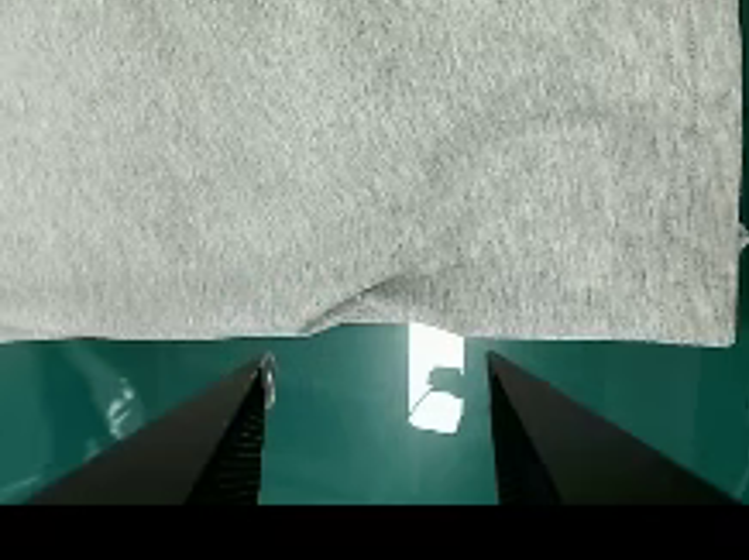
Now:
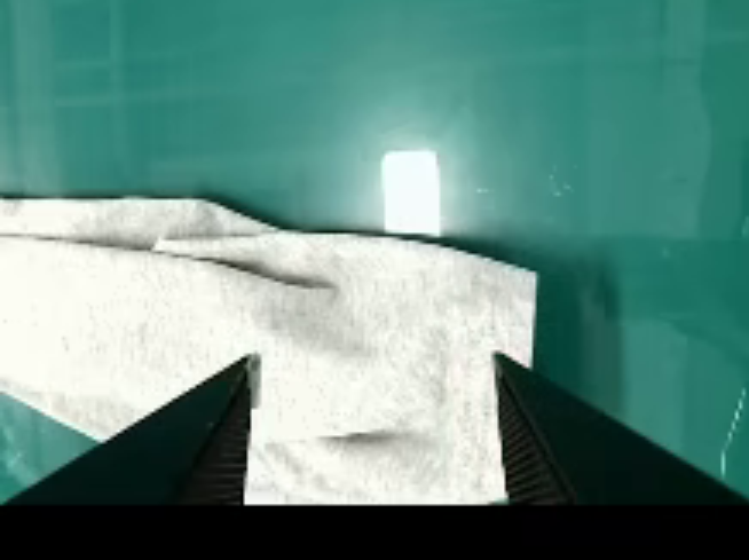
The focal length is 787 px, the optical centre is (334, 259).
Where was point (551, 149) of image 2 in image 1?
out of view
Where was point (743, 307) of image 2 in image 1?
out of view
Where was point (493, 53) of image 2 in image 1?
out of view
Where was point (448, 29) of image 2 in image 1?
out of view
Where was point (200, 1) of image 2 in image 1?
out of view
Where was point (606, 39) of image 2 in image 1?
out of view
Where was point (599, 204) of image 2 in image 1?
out of view
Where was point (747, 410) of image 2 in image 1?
out of view
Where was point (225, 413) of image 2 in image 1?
on the gripper
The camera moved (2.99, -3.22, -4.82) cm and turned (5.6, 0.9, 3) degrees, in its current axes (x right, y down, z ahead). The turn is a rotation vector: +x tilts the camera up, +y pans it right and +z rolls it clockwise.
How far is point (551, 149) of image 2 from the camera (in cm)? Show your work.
Match in image 1: out of view, so can't triangulate
Depth by eye ~ 30.3 cm
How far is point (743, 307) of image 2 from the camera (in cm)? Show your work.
Match in image 1: out of view, so can't triangulate
Depth by eye ~ 28.1 cm
